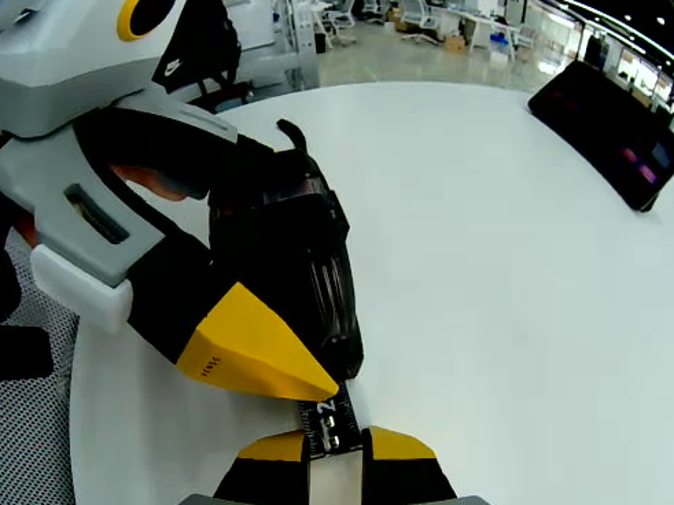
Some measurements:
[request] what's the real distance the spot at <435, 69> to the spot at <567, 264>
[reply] 317.8 centimeters.
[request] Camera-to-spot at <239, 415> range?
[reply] 12.8 centimeters.
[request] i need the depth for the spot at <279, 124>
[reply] 31.2 centimeters.
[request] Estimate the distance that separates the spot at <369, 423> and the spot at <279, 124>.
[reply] 31.1 centimeters.
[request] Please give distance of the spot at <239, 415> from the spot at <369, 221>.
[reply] 14.8 centimeters.
